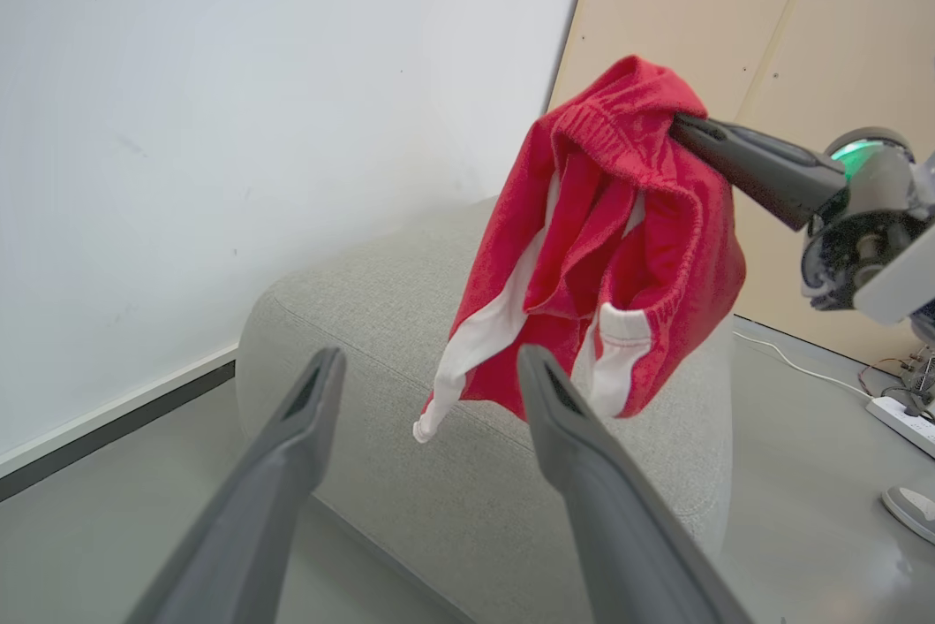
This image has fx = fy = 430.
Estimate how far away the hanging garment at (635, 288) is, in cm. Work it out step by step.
Real size ≈ 12.6 cm
Edge pixels: (484, 233), (721, 320)
Apparent size = sqrt((721 - 484)^2 + (320 - 233)^2) = 252 px
Depth = focal length * real size / apparent size = 430 * 12.6 / 252 = 21.5 cm
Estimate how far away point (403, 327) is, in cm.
46.8
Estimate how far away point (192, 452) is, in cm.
69.1
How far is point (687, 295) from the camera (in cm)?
18.9
